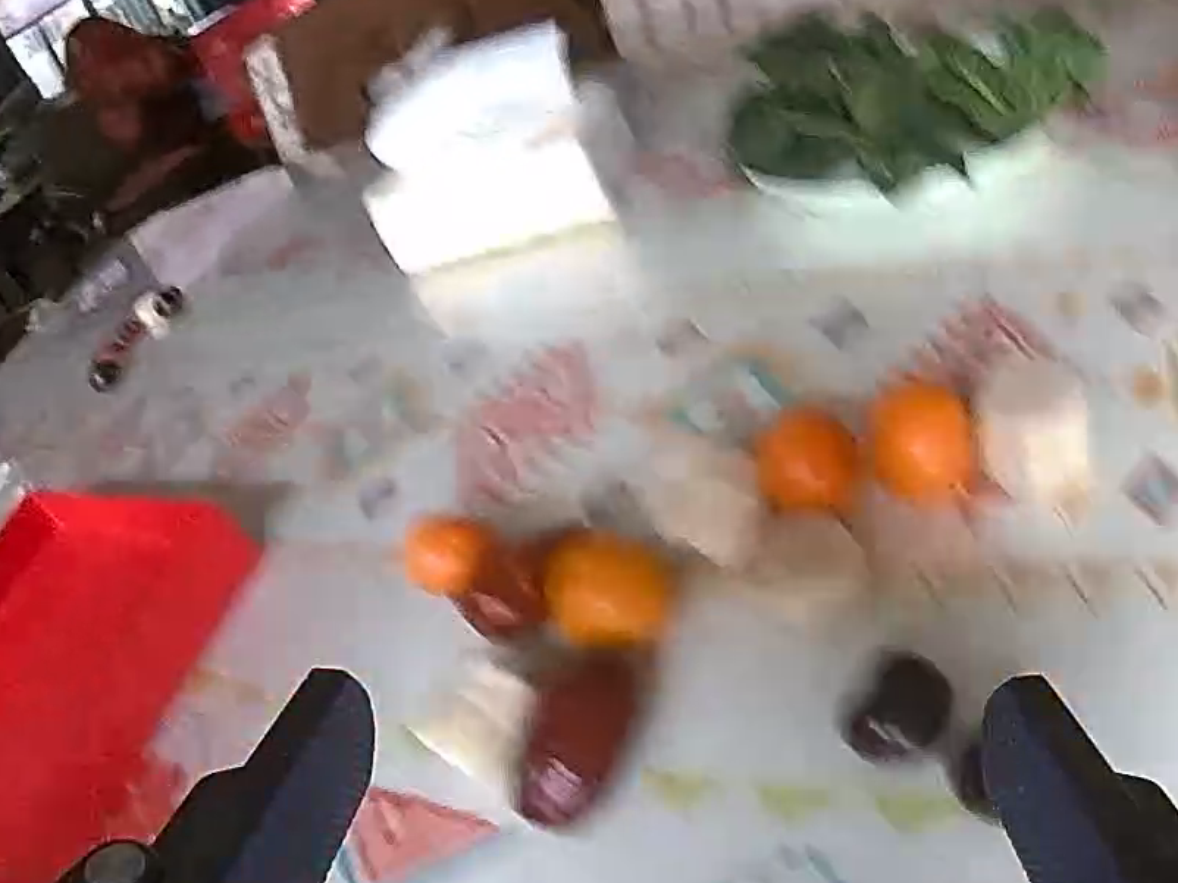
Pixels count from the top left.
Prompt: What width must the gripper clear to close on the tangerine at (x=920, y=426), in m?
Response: About 0.031 m

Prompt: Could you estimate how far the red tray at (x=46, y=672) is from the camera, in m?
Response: About 0.364 m

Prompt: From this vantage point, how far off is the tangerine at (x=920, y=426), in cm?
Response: About 24.7 cm

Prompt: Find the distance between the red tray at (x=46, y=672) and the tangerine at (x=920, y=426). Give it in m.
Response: About 0.421 m

